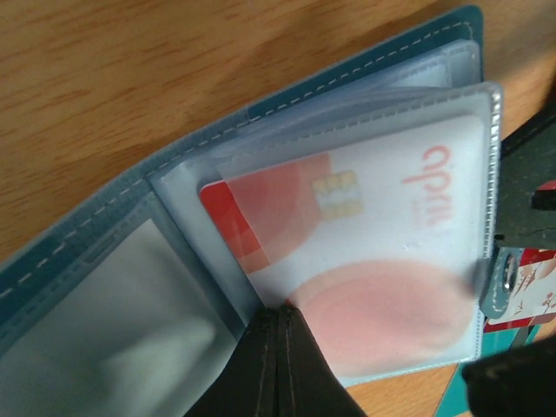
Operator: How far does the surface at (332, 230) lie from the point of view of this shot? Tell me briefly.
Robot: The surface at (332, 230) sits 0.075 metres from the camera.
Operator: How far does the surface at (110, 358) lie from the point of view of this shot? Tell me briefly.
Robot: The surface at (110, 358) sits 0.075 metres from the camera.
Operator: How far does the surface at (110, 144) lie from the point of view of this shot? Tell me briefly.
Robot: The surface at (110, 144) sits 0.064 metres from the camera.
